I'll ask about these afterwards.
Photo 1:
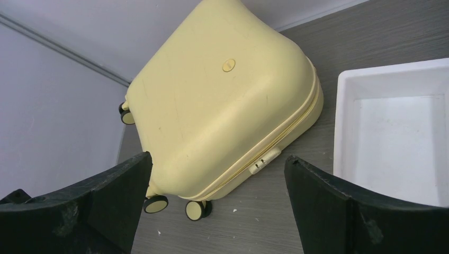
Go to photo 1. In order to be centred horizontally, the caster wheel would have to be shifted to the right.
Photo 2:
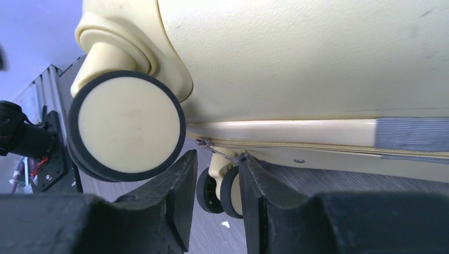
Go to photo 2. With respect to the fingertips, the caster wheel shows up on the left side of the frame.
